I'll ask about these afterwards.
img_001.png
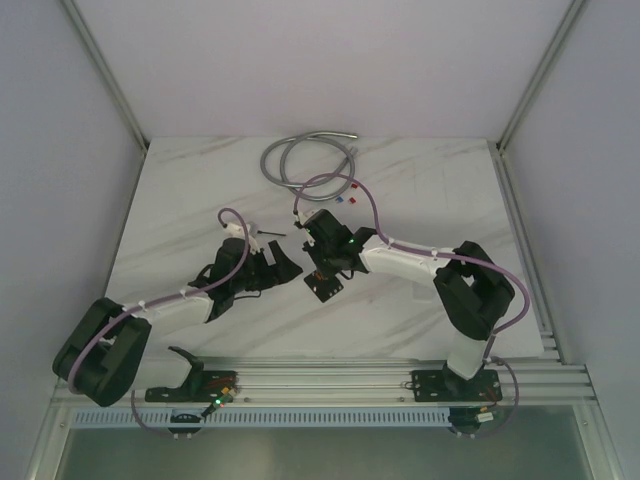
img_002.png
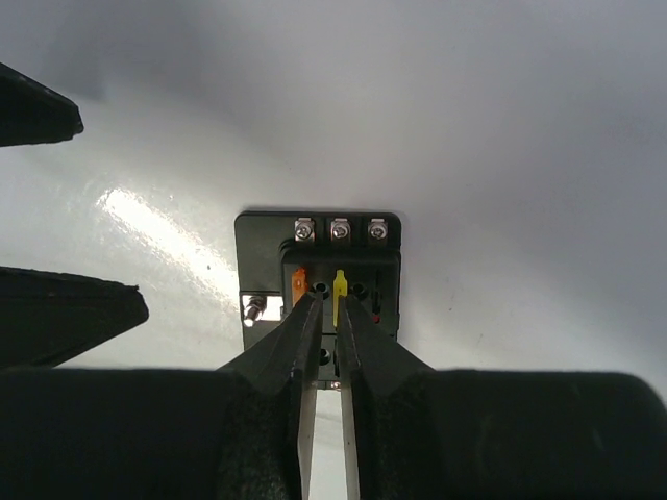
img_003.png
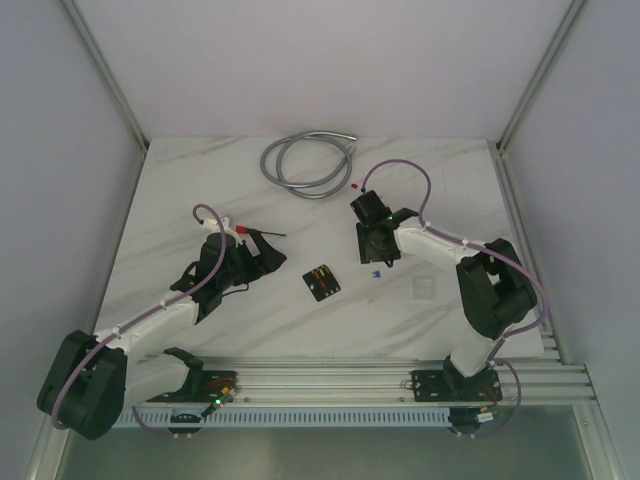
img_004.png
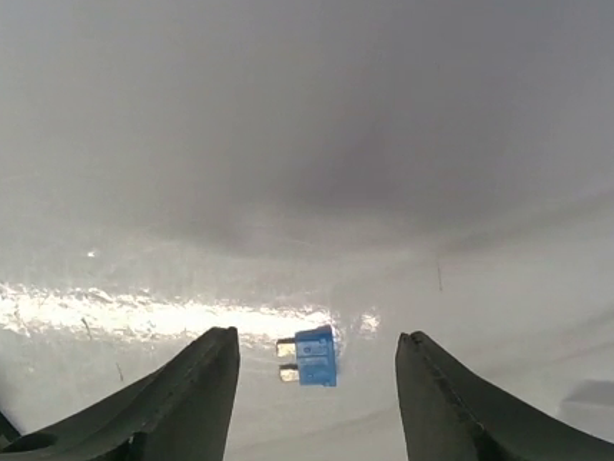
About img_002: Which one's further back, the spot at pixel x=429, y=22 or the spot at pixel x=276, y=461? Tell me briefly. The spot at pixel x=429, y=22 is the farther one.
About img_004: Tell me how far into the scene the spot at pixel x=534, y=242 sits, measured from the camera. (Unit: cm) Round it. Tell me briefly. About 17 cm.
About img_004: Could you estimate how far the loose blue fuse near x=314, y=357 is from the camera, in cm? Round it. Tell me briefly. Approximately 19 cm.
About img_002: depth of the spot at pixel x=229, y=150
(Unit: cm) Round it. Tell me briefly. About 17 cm.
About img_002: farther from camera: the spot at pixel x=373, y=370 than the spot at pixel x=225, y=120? no
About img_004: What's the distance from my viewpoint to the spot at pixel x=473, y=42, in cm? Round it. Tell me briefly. Estimated at 15 cm.
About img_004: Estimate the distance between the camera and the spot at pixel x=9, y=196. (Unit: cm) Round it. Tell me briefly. That's 16 cm.
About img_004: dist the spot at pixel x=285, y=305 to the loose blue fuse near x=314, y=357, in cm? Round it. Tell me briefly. 2 cm
